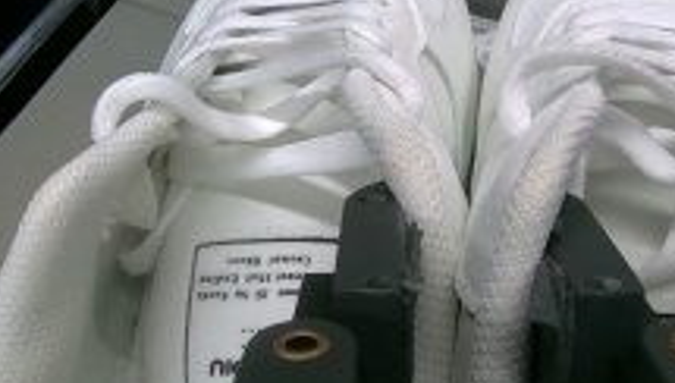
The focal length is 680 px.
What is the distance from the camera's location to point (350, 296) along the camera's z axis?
0.256 feet

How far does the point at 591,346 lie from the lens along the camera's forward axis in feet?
0.241

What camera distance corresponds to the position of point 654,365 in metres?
0.065

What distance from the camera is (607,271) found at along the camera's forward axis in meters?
0.077

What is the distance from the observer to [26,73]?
353mm

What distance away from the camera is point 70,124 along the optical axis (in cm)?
32.2

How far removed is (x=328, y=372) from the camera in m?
0.067

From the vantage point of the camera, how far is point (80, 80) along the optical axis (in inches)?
13.17
